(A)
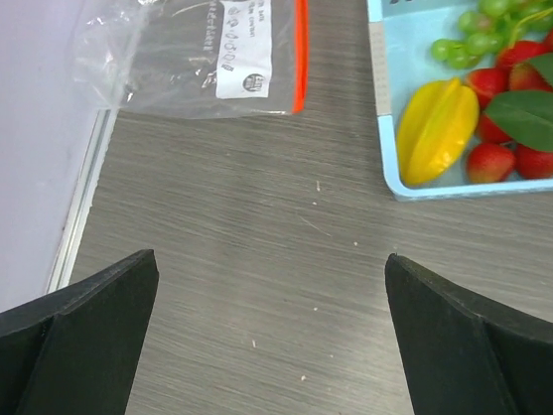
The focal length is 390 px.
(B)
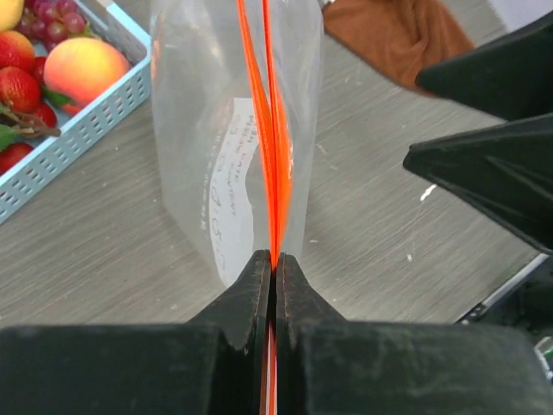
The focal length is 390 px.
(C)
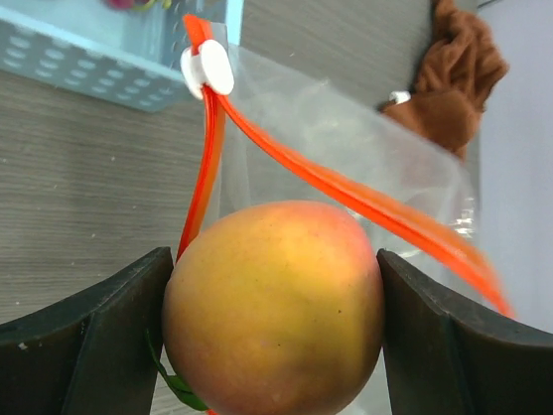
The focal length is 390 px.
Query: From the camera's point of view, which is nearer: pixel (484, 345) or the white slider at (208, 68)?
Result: pixel (484, 345)
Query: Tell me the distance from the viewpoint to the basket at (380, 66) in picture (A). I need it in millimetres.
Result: 305
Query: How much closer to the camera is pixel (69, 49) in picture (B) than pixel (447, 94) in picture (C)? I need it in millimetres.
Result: 123
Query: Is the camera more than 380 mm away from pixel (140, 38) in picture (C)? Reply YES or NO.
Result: NO
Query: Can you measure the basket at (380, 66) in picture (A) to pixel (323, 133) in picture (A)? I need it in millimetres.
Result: 102
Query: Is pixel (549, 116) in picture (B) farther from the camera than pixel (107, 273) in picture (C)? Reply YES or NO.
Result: NO
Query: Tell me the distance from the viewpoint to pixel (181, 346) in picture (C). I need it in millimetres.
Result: 104
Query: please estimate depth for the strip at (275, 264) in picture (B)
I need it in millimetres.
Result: 128
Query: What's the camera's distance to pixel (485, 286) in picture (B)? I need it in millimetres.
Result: 492
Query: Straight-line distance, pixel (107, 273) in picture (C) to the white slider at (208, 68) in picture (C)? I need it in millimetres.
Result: 164
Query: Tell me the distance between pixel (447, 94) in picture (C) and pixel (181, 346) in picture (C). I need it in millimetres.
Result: 474
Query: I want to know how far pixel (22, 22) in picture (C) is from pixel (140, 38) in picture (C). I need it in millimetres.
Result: 123
